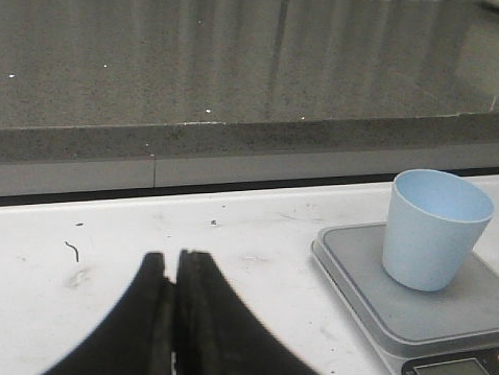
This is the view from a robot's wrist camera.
<question>Quick one: depth of the cup? (Unit: millimeters)</question>
<answer>392 millimeters</answer>
<question>how long is the cup
(Unit: millimeters)</question>
<answer>99 millimeters</answer>
